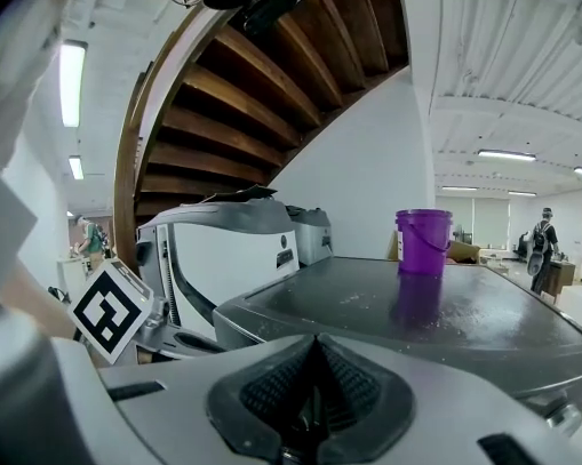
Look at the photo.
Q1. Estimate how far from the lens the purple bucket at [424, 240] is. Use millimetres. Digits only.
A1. 359

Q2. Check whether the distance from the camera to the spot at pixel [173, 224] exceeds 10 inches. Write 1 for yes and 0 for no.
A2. 1

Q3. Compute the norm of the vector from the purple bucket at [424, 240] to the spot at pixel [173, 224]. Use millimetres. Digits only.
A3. 754

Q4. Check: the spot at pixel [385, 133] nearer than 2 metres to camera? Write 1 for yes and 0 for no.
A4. 1

